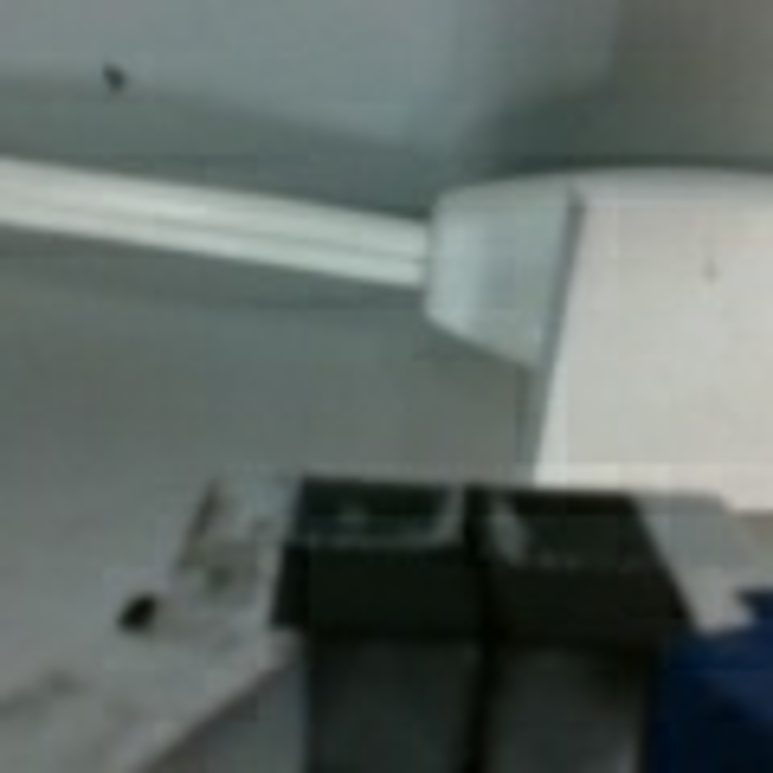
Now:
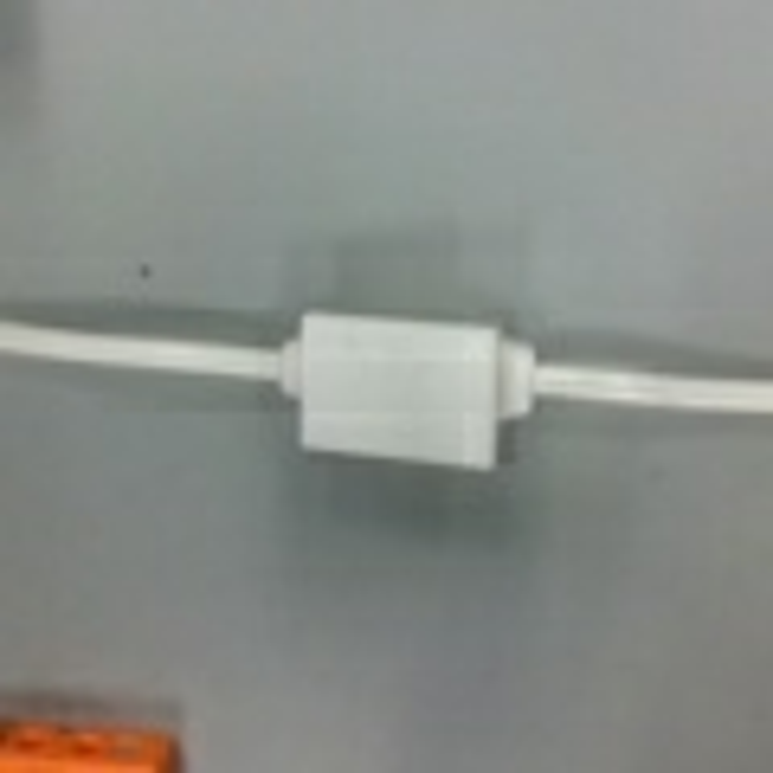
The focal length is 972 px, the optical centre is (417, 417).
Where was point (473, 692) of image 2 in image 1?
out of view
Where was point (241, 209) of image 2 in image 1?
out of view
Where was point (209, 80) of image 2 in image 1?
out of view
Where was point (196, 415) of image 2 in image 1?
[225, 388]
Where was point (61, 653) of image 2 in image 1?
out of view
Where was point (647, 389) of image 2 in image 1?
out of view
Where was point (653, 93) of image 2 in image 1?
out of view
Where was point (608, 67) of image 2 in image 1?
out of view
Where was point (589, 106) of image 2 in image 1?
out of view
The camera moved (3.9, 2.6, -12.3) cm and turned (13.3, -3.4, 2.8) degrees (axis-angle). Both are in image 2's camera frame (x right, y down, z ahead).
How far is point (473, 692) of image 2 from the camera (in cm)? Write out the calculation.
Match in image 1: out of view, so can't triangulate
Estimated depth ≈ 25.6 cm
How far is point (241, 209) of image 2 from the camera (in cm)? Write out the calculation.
Match in image 1: out of view, so can't triangulate
Estimated depth ≈ 22.7 cm
